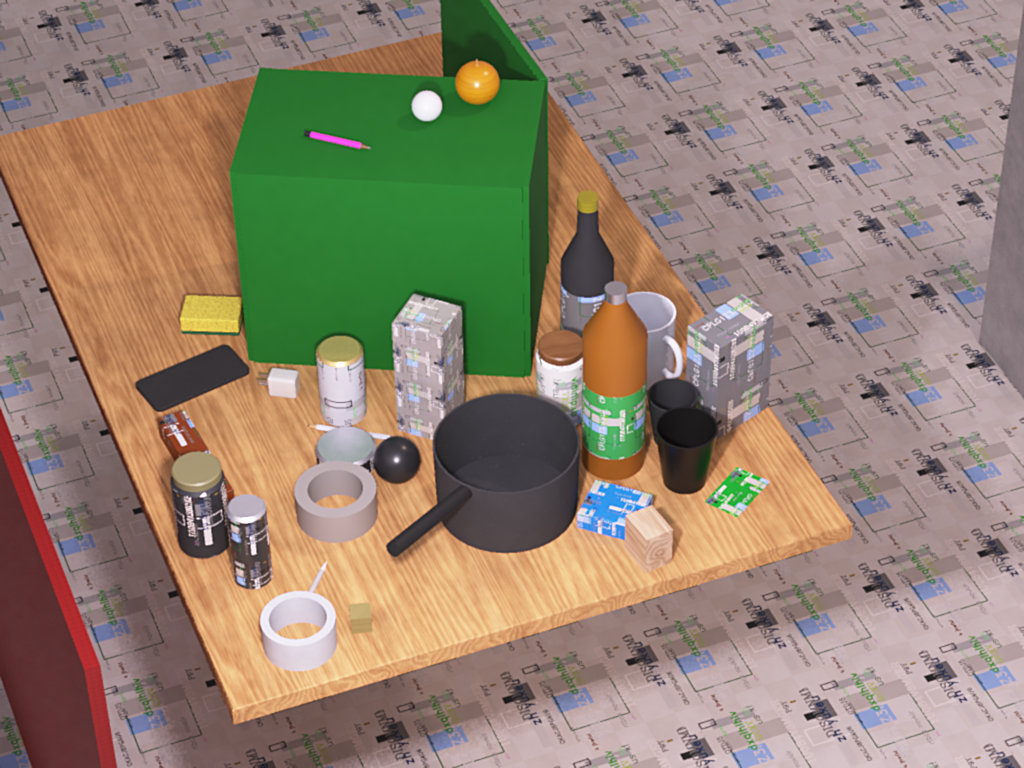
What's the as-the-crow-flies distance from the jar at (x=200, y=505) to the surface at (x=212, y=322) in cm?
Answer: 48
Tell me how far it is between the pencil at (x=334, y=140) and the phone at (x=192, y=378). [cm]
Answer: 42
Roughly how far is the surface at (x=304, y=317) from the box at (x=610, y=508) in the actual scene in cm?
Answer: 55
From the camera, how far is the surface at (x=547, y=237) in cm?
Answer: 413
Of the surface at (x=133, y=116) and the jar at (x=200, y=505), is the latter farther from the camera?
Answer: No
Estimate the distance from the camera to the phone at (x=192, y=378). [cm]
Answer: 397
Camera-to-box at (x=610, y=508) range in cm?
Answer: 373
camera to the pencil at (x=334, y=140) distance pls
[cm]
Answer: 383
